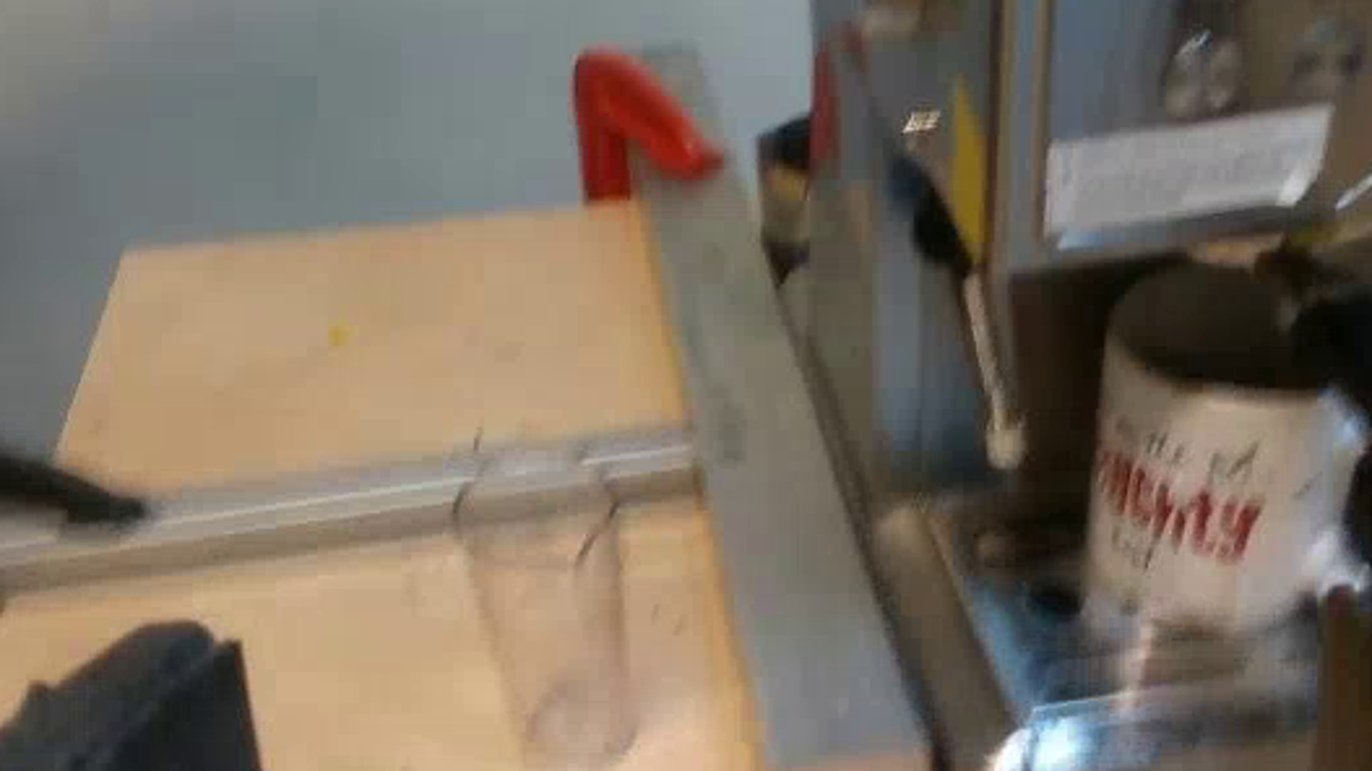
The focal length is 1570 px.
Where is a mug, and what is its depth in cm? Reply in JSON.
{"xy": [1191, 483], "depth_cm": 48.2}
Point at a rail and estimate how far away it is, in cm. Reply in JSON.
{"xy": [295, 509], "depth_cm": 63.5}
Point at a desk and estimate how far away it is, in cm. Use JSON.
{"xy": [295, 352], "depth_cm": 75.1}
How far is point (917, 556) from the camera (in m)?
0.551
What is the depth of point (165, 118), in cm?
113.8
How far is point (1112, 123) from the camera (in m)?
0.364
